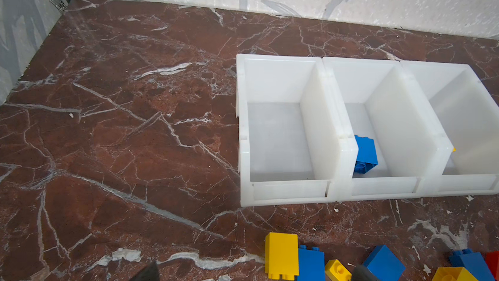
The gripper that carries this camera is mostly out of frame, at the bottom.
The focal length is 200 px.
Measure the gap from the fingertips to the blue brick at [311, 280]. Tell me briefly.

The blue brick at [311, 280] is 156 millimeters away.

How far off is the blue lego at [382, 263] from whoever took this picture? Tell me briefly.

236 millimeters from the camera.

From the jaws, how far left or right is the blue lego at [382, 263]? Tell me briefly.

Just about 153 millimeters to the right.

The yellow brick at [281, 244] right of the gripper?

yes

